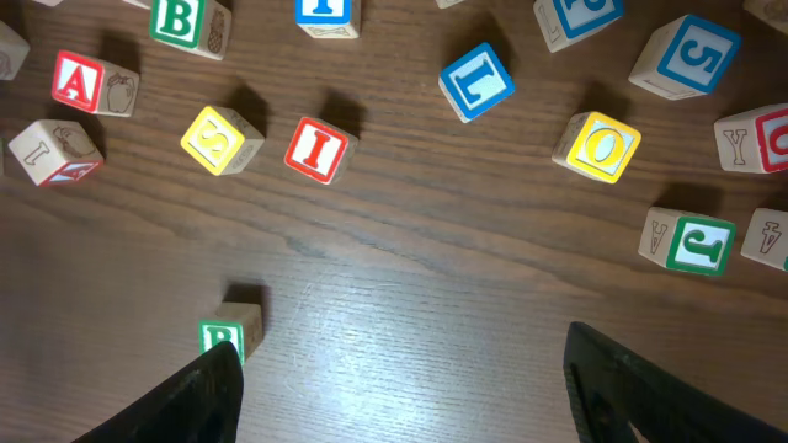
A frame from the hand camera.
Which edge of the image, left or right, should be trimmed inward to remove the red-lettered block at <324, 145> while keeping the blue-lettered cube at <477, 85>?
left
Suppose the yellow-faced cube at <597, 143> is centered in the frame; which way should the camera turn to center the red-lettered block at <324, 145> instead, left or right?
left
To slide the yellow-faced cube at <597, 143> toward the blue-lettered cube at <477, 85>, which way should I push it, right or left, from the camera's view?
left
